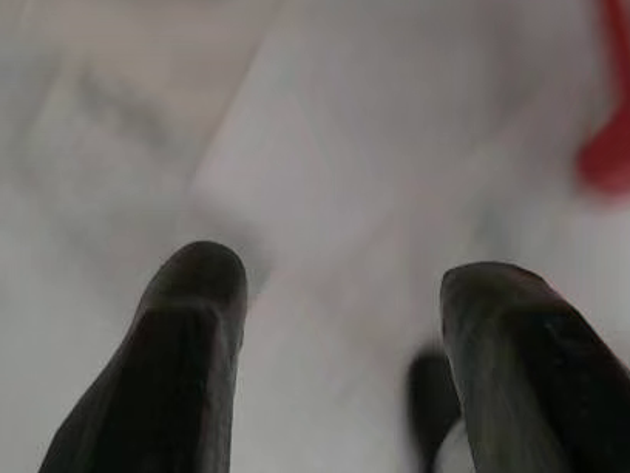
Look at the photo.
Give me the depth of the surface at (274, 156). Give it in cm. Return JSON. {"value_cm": 66}
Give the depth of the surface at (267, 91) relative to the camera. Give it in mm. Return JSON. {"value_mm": 673}
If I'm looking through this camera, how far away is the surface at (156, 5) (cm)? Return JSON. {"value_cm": 71}
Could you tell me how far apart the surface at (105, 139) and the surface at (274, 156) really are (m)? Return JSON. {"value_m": 0.19}
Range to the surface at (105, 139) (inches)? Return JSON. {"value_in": 27}
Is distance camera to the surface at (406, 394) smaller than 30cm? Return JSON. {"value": false}
